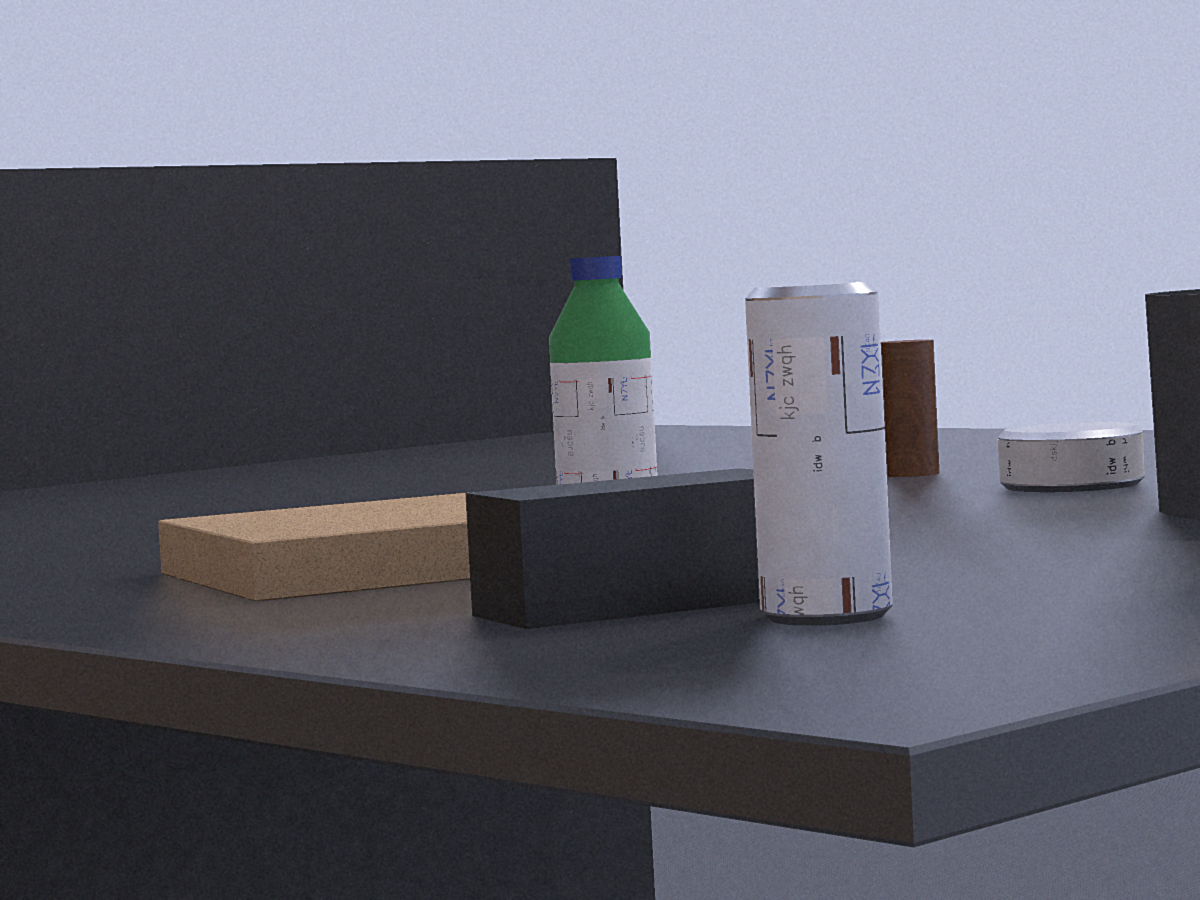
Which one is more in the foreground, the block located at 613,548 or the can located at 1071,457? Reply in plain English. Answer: From the camera's viewpoint, the closer of the block located at 613,548 and the can located at 1071,457 is the block.
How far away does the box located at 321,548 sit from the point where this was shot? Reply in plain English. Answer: Along the camera's viewing axis, the box located at 321,548 is 4.2 ft out.
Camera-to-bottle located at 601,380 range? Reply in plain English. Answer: The bottle located at 601,380 sits 5.3 ft from the camera.
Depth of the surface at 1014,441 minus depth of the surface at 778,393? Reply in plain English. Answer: The difference in camera distance, the surface at 1014,441 minus the surface at 778,393, is 1.7 ft.
